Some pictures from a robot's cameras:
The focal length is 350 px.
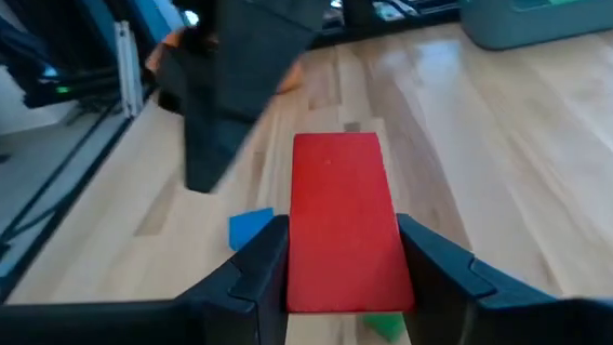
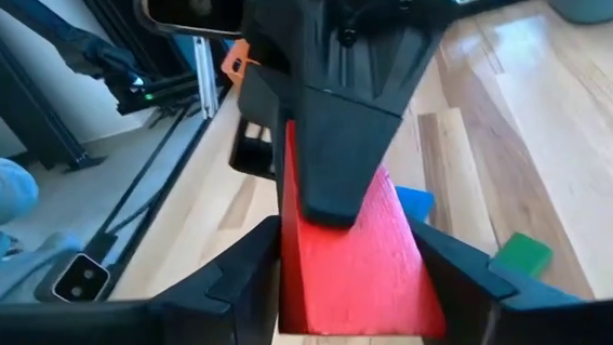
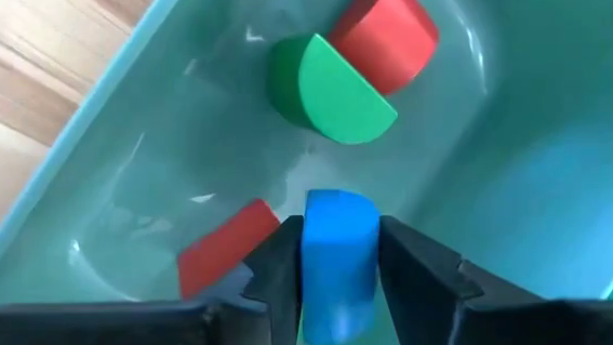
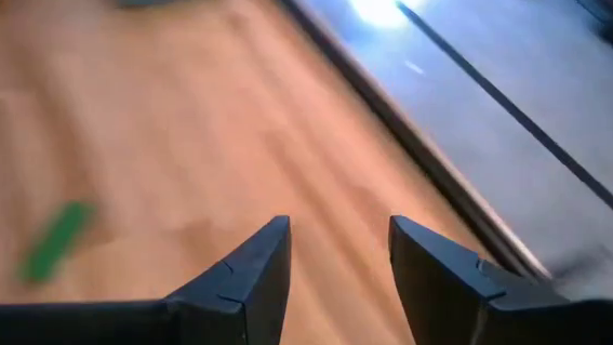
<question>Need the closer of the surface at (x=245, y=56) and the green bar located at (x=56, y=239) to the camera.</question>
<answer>The green bar located at (x=56, y=239).</answer>
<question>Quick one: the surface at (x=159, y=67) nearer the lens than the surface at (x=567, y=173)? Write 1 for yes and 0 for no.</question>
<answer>1</answer>
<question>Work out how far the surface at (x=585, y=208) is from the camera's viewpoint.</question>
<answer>144.0 centimeters.</answer>
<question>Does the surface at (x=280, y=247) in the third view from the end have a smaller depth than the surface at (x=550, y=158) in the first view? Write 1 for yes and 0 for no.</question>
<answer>1</answer>
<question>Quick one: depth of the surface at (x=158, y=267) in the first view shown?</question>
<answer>30.8 centimeters.</answer>
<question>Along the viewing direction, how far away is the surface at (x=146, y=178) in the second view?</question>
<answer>225.4 centimeters.</answer>
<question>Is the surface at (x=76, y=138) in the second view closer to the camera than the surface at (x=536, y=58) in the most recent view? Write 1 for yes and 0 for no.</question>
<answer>0</answer>
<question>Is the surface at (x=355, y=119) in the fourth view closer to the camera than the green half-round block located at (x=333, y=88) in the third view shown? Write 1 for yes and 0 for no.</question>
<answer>0</answer>
